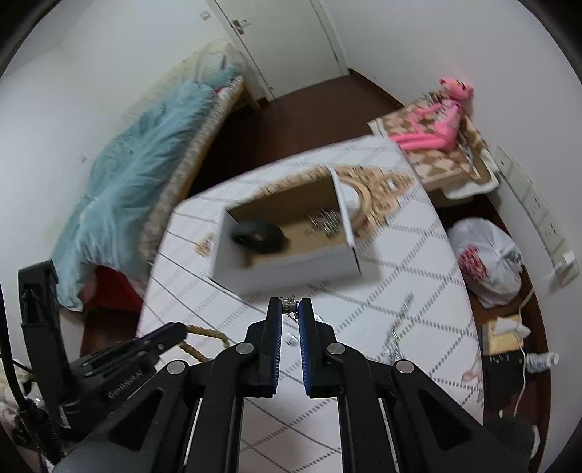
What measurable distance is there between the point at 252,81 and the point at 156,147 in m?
1.77

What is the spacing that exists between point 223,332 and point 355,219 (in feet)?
0.84

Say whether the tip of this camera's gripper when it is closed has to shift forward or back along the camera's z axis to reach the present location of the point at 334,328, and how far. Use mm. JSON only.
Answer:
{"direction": "forward", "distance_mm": 118}

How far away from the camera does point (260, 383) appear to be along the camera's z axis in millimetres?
63

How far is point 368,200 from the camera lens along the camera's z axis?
32.4 centimetres

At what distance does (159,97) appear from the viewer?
161.2 centimetres

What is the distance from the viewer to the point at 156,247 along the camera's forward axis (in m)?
0.62

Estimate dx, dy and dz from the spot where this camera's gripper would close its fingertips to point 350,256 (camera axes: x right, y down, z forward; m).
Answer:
(0.063, -0.027, 0.102)

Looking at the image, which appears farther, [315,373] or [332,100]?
[332,100]

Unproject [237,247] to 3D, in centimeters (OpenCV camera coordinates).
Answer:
(-8.1, 0.1, 34.4)

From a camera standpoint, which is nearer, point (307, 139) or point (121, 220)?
point (121, 220)

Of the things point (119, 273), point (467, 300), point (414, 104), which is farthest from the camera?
point (414, 104)

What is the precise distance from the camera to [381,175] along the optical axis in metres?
0.34

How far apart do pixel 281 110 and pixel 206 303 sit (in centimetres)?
196.1

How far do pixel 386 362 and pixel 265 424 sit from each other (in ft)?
0.53

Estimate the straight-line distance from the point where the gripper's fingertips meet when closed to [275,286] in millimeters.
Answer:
165

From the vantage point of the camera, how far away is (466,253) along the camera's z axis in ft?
1.54

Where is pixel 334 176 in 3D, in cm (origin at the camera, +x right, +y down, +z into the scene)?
(5.8, -9.2, 27.5)

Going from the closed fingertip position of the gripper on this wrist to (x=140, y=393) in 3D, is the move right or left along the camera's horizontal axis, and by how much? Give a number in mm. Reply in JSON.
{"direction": "left", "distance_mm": 46}

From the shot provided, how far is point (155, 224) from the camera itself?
63.1 cm

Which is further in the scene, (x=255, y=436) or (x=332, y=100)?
(x=332, y=100)

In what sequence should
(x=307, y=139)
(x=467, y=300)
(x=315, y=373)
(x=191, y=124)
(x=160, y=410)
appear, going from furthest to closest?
(x=307, y=139) > (x=191, y=124) > (x=467, y=300) > (x=315, y=373) > (x=160, y=410)

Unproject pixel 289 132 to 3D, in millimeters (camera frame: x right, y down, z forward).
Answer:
(-1, -821, 1457)

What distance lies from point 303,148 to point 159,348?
52.19 inches

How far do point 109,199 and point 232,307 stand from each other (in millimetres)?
544

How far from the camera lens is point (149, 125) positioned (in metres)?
1.45

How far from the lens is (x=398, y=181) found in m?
0.32
